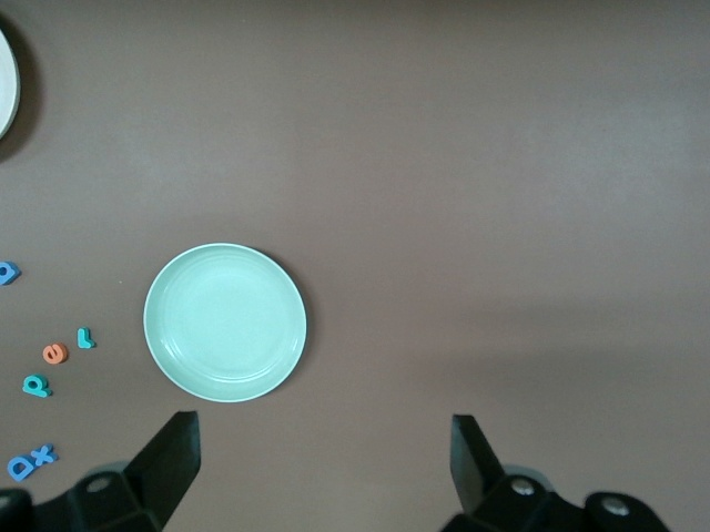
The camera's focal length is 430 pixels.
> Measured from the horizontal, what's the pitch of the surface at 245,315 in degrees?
1°.
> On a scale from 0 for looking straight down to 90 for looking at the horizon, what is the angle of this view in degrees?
6°.
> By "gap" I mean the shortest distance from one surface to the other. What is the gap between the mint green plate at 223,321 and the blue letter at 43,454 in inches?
7.8 inches.
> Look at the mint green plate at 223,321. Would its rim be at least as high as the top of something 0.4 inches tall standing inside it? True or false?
True.
